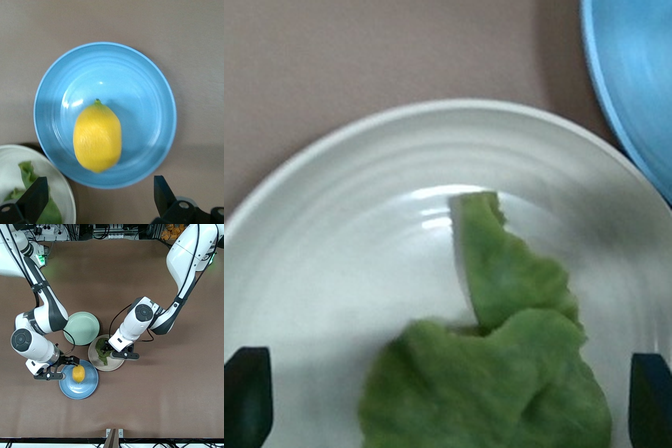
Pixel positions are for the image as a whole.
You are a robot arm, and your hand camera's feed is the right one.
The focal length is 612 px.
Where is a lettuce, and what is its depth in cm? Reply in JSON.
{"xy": [485, 403], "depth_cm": 21.2}
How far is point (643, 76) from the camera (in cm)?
25.8
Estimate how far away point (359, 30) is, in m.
0.225
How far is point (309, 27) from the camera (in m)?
0.219
